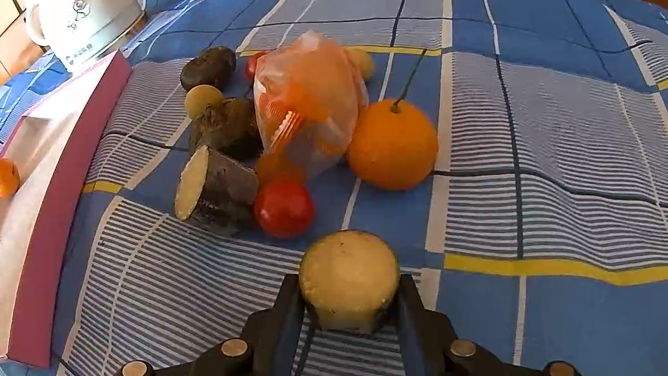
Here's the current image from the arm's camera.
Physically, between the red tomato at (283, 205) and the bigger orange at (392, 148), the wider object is the bigger orange.
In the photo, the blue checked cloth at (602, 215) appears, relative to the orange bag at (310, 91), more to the right.
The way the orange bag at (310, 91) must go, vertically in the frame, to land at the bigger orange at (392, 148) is down.
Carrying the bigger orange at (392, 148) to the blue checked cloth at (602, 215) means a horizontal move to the right in the frame.
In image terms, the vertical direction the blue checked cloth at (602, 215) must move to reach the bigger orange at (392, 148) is up.
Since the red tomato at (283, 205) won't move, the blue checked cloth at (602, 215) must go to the left in the image to meet it.
